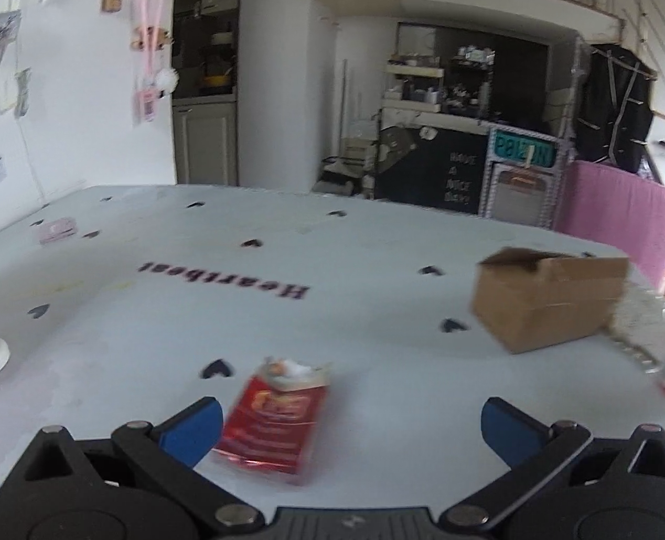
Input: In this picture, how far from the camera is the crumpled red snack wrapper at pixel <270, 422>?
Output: 219 millimetres.
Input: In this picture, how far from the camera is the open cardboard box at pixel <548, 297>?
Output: 282 millimetres.
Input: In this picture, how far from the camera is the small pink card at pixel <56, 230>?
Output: 569 millimetres.
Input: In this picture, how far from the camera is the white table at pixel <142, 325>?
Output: 340 millimetres.
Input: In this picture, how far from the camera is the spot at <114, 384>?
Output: 267 millimetres.
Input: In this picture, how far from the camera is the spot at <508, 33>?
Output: 1950 millimetres.
